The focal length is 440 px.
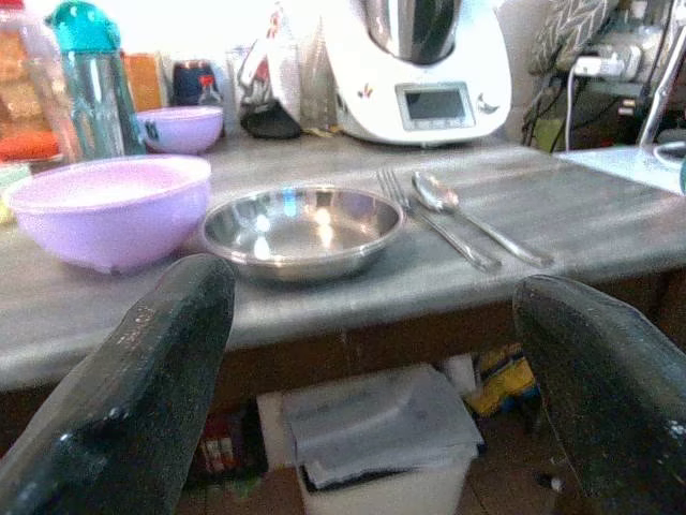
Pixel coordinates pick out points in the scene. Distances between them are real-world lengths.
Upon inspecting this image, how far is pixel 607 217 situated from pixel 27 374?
18.71 inches

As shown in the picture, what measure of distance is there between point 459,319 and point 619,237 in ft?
0.562

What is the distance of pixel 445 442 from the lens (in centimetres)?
75.9

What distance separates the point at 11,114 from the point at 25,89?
45mm

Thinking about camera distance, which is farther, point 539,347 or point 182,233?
point 182,233

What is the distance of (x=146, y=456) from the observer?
62mm

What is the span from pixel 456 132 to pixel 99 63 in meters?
0.488

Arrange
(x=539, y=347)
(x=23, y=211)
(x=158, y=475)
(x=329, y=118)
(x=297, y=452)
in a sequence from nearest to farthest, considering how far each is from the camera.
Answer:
(x=158, y=475) → (x=539, y=347) → (x=23, y=211) → (x=297, y=452) → (x=329, y=118)

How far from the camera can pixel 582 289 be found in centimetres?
8.6

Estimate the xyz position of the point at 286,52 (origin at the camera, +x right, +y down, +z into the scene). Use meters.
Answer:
(-0.110, -0.382, 0.804)

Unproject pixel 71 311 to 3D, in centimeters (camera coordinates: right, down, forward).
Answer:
(-18.4, 3.6, 29.1)

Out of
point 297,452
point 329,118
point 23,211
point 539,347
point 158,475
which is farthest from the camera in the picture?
point 329,118

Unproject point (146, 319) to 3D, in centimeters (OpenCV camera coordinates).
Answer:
(-3.2, 1.0, 7.0)

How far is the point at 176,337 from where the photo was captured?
2.71 inches

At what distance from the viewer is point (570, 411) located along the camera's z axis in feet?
0.258

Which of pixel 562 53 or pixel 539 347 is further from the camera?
pixel 562 53

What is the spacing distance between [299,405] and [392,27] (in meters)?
0.681

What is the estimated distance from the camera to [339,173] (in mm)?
582

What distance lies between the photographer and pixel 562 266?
0.327m

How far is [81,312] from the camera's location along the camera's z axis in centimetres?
28.9

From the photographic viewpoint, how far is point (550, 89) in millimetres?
911

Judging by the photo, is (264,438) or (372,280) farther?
(264,438)

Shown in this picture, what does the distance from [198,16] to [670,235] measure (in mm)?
834
